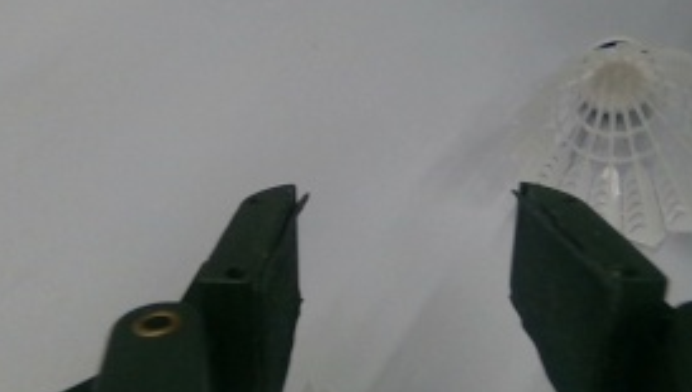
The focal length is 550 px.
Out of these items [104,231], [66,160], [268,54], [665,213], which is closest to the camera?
[665,213]

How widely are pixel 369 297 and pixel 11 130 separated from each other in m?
0.178

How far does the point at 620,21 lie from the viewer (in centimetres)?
24.1

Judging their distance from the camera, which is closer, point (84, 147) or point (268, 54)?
point (84, 147)

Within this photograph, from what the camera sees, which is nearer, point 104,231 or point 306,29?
point 104,231

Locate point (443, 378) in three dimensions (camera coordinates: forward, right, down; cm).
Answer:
(15.0, 2.7, 5.0)

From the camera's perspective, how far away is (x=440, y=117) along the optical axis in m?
0.216

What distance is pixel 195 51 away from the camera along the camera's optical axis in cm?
26.1

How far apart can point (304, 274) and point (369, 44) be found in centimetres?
12.3

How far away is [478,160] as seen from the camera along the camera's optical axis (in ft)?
0.653

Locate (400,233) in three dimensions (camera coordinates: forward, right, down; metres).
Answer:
(0.182, 0.018, 0.013)

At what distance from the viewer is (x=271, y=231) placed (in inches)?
3.45

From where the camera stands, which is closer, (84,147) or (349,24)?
(84,147)

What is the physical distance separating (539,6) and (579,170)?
4.07 inches

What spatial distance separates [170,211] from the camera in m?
0.199

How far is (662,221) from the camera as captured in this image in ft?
0.570

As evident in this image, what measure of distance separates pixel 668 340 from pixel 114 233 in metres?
0.177

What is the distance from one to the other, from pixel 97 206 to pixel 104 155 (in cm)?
2.7

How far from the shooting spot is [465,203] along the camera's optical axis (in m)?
0.187

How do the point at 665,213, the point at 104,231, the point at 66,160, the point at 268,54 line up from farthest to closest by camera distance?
the point at 268,54 → the point at 66,160 → the point at 104,231 → the point at 665,213

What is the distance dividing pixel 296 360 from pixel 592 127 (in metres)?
0.135

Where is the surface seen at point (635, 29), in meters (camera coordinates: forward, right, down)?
(0.236, 0.126, -0.073)

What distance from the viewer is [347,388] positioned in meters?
0.151
